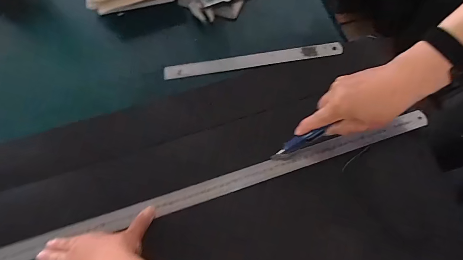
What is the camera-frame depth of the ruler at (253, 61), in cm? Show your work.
Opposite edges: (164, 74), (343, 47)
Real span across the view ≈ 33.5 cm
Span in pixels = √((343 − 164)² + (74 − 47)²) = 181 px
Focal length ≈ 280 px
Depth = focal length × real span ÷ span in pixels = 280 × 33.5 ÷ 181 = 51.8 cm
